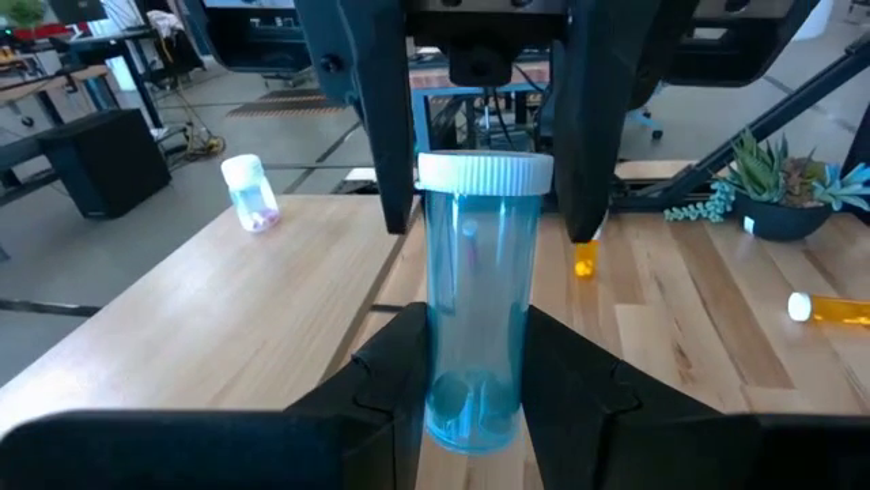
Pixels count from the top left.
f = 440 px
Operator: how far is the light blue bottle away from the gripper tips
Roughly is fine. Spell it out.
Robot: Two centimetres.
